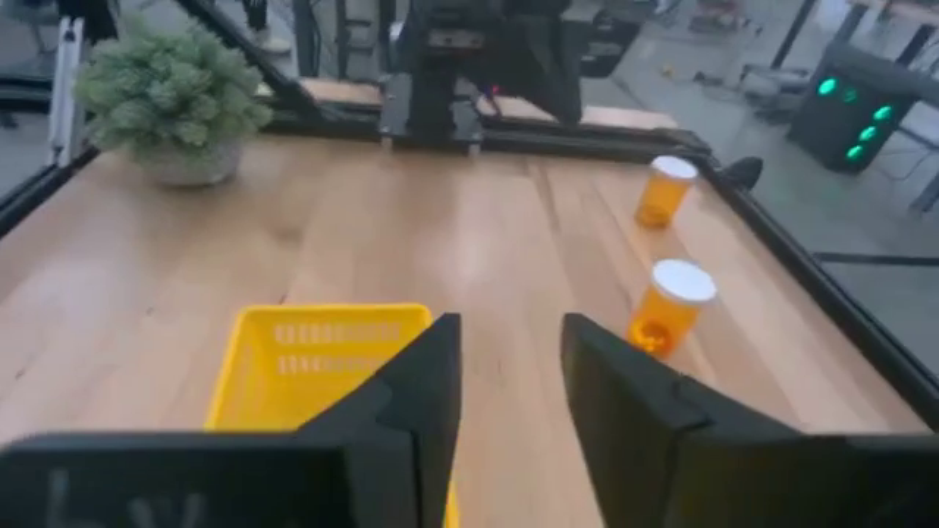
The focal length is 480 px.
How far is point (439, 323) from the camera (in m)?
0.10
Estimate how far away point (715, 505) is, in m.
0.05
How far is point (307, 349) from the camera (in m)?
0.29
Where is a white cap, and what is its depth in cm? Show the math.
Location: (682, 280)
Edges: (653, 278), (714, 285)
Span in the image = √((714 − 653)² + (285 − 278)²) = 61 px
Actual span ≈ 4.5 cm
Depth = focal length × actual span / span in the image = 480 × 4.5 / 61 = 35.4 cm
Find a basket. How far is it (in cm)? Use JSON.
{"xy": [304, 352], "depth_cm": 29.4}
